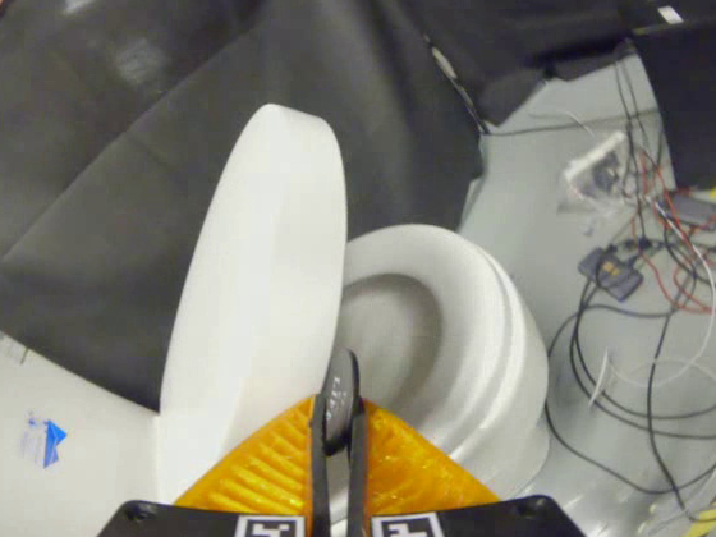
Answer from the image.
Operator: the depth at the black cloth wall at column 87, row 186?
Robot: 56.1 cm
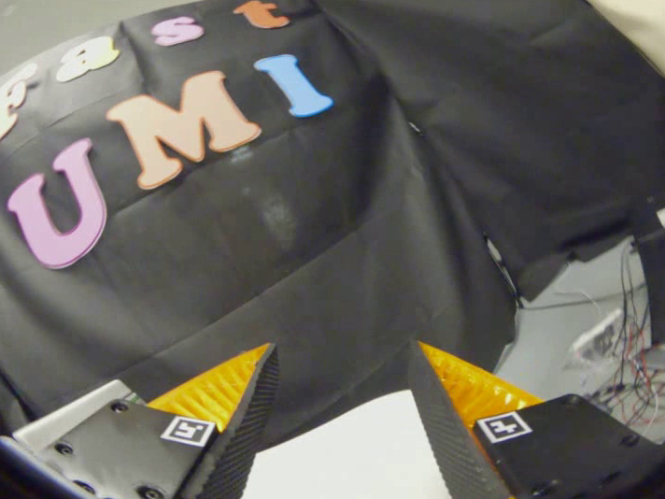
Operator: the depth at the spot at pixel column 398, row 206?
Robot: 89.1 cm
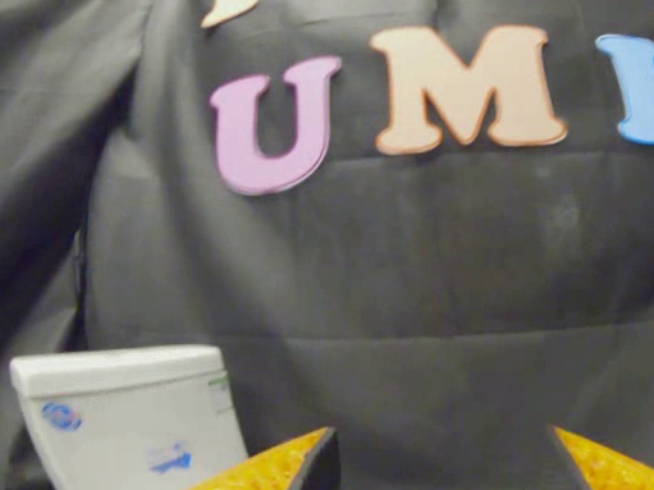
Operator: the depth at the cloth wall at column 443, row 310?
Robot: 69.1 cm
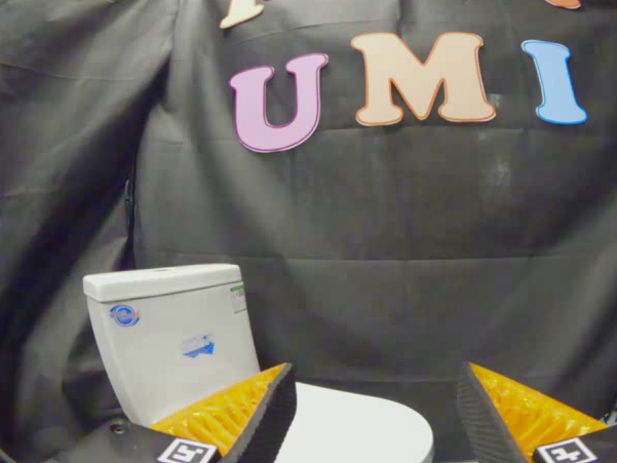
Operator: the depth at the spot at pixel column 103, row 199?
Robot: 87.9 cm
